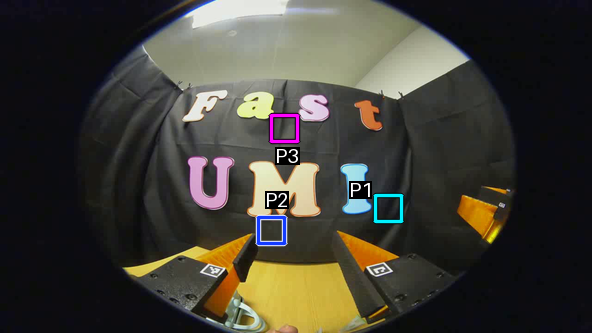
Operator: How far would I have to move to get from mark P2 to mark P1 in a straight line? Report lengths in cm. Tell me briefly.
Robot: Around 62.9 centimetres, point to point.
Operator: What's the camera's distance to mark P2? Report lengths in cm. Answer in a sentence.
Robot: It's about 65.3 centimetres away.
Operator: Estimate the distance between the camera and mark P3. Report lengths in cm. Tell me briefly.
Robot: Depth: 74.9 centimetres.
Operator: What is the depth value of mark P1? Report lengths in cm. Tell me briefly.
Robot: About 67.0 centimetres from the camera.
